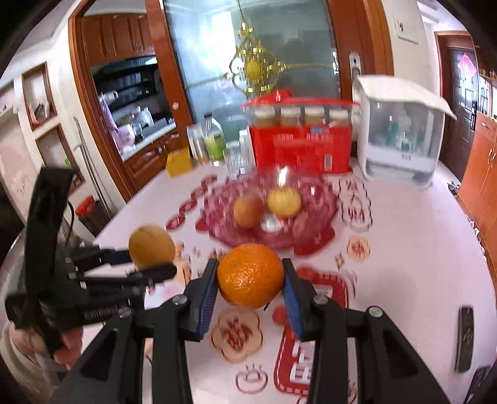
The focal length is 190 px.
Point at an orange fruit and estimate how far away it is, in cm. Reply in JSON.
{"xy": [251, 277], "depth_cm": 9.4}
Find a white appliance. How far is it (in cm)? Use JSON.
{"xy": [399, 132], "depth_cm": 34.8}
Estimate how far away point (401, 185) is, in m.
0.429
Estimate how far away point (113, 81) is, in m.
1.237
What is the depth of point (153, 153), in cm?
150.3
